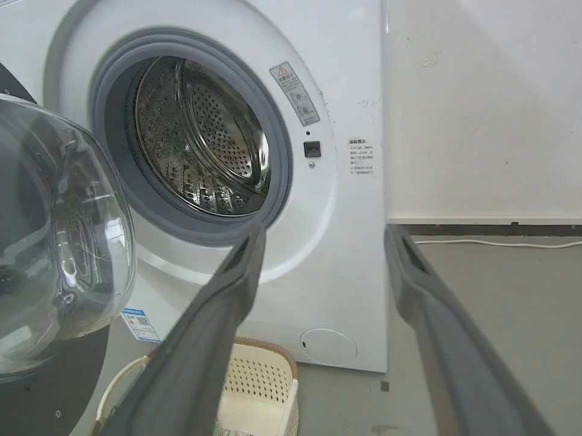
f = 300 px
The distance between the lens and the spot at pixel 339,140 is 36.4 cm.
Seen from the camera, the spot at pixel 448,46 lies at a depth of 69.8 cm.
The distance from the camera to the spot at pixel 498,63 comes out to 68.1 cm.
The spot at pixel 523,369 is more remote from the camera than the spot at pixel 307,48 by 21.3 cm.
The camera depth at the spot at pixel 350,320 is 52.0 cm.
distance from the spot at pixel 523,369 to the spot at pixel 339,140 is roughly 59.0 cm
